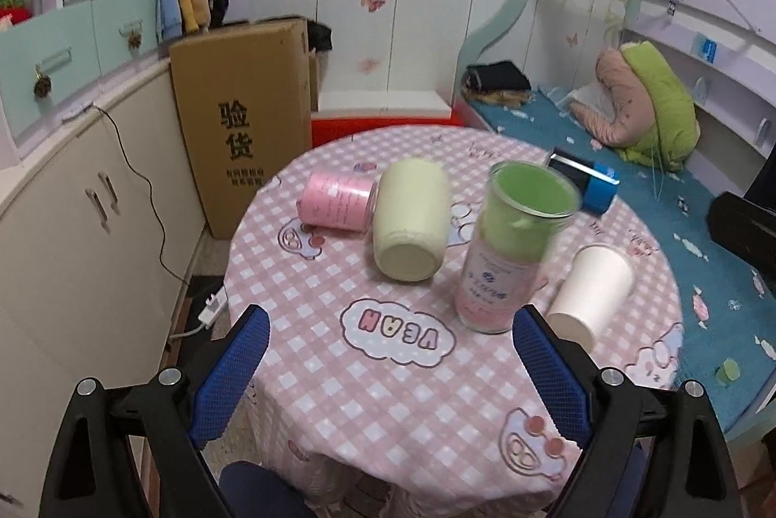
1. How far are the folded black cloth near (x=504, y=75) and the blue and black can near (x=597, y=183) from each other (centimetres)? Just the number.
132.7
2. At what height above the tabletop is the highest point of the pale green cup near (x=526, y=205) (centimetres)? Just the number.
13.2
